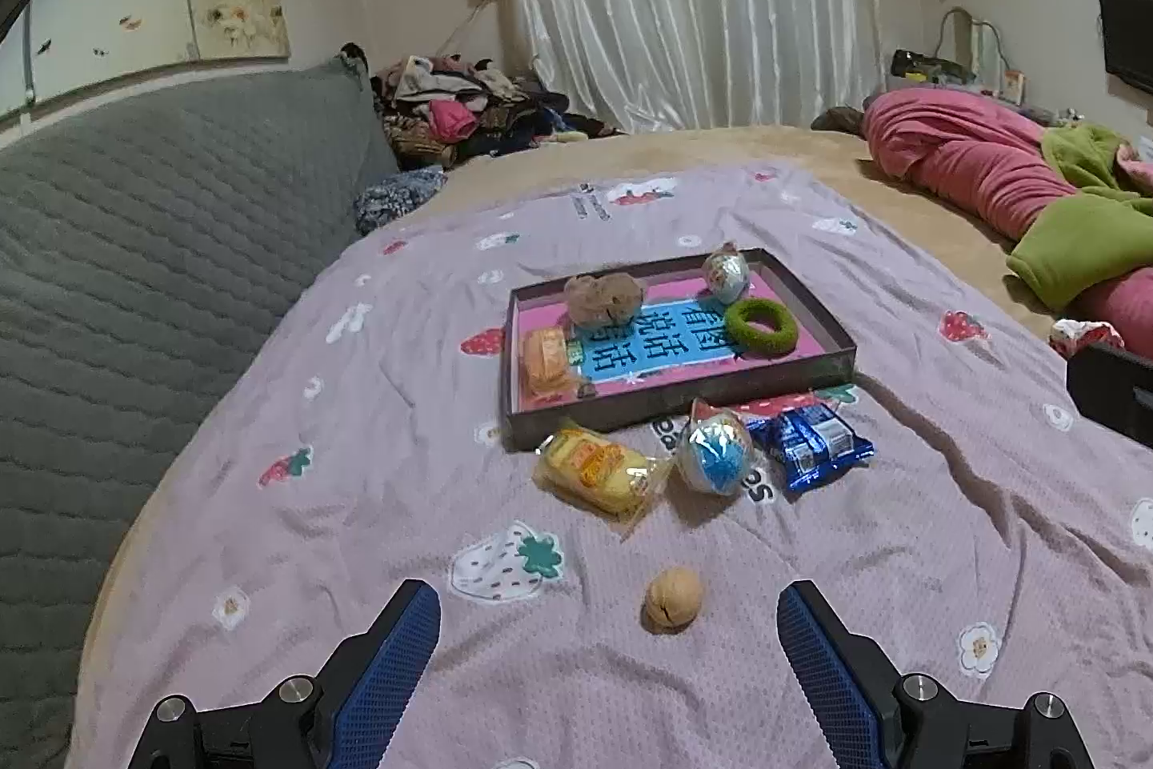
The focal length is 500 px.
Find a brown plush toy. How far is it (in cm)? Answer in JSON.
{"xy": [596, 299], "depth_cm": 47.2}
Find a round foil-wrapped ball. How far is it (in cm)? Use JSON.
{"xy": [725, 270], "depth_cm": 48.0}
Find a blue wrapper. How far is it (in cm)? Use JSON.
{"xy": [810, 440], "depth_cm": 31.6}
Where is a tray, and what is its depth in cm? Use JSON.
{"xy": [636, 368], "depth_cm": 45.1}
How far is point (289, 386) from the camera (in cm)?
51.2
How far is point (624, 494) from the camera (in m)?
0.316
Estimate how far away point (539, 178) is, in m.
1.101
